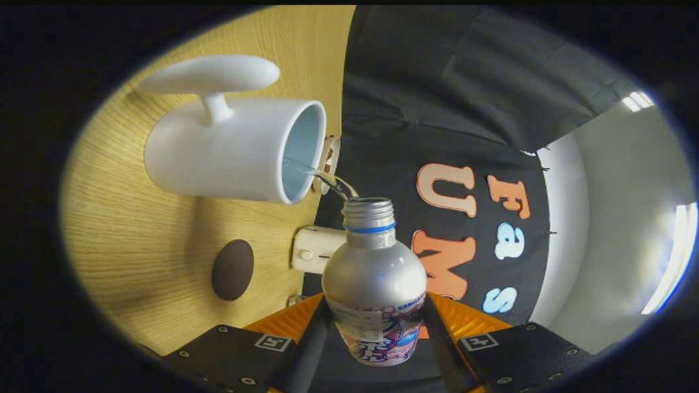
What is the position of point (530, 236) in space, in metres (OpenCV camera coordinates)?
(0.837, 0.190, 0.743)

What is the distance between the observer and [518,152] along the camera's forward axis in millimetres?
843

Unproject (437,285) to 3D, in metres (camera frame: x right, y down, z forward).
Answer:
(0.321, 0.373, 0.698)

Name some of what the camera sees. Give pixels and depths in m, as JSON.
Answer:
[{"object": "tipped bottle", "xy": [373, 283], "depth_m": 0.101}]

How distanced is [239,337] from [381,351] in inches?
3.69

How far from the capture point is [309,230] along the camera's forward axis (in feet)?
1.68

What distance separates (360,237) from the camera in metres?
0.11

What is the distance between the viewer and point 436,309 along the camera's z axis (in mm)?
101

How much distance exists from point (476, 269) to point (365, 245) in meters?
0.82

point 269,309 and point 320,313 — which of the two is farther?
point 269,309

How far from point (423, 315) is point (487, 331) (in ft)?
0.17

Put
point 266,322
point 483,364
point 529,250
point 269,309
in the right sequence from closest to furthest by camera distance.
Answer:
point 483,364 → point 266,322 → point 269,309 → point 529,250

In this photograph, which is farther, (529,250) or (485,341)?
(529,250)

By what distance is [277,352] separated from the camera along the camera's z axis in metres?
0.06

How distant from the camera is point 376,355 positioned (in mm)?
110

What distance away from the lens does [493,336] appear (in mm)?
58

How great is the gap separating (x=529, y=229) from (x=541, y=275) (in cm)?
30.2

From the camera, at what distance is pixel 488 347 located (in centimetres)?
5.2
